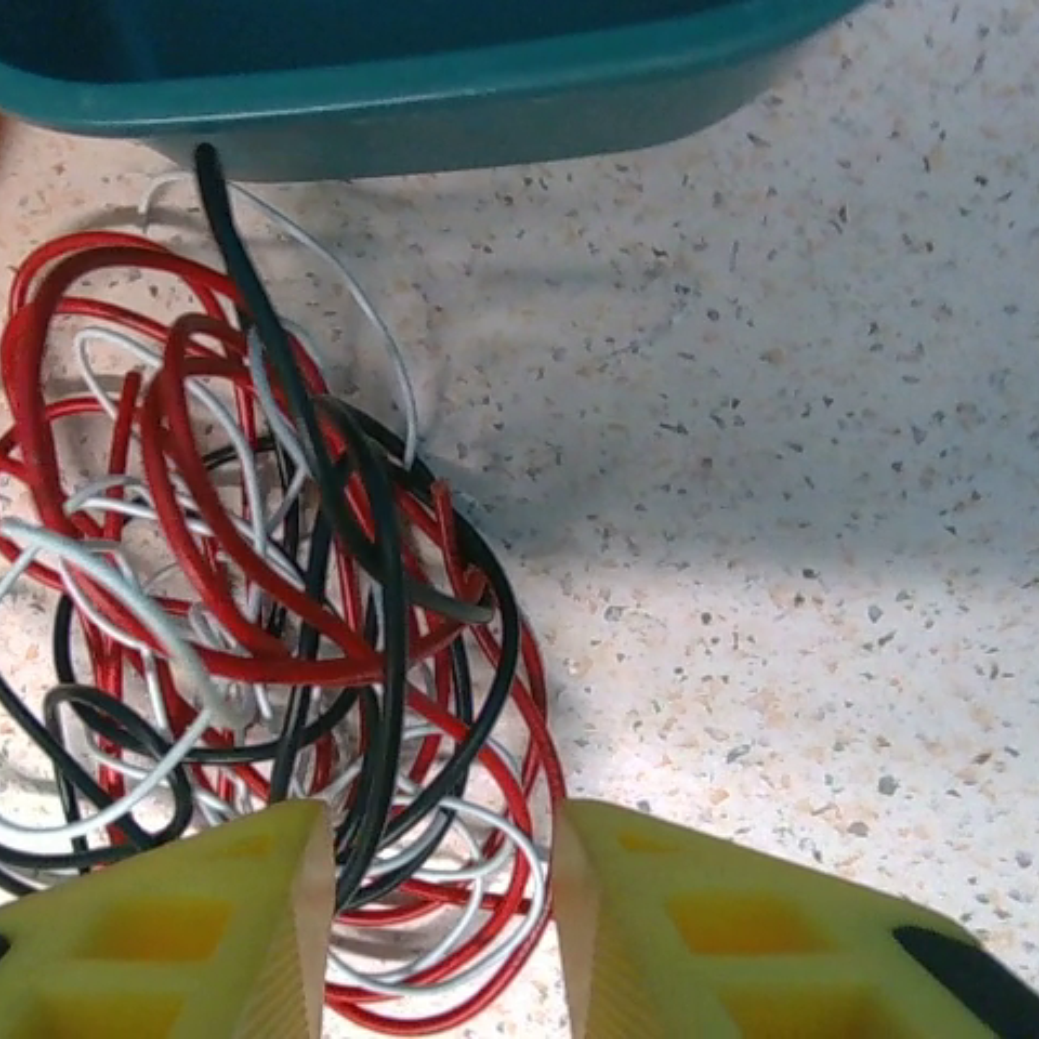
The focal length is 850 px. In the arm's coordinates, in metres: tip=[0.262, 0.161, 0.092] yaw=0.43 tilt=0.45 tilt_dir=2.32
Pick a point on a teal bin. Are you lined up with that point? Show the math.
Teal bin: at (304, 87)
Spot straight below the gripper: (493, 705)
Error right in the image ≈ -0.018 m
Error up in the image ≈ 0.090 m
Image right, in the arm's axes = (cos(yaw), sin(yaw)) = (cos(0.43), sin(0.43)) = (0.909, 0.417)
Image up, in the arm's axes = (-sin(yaw), cos(yaw)) = (-0.417, 0.909)
Move = error right × image right + error up × image up = -0.018 × (0.909, 0.417) + 0.090 × (-0.417, 0.909) = (-0.054, 0.074) m
New position = tip + move = (0.262, 0.161) + (-0.054, 0.074) = (0.208, 0.235) m
Length of the move = √((-0.054)² + 0.074²) = 0.092 m
Lined up (within 0.02 m)? 0.092 ≥ 0.02, so no
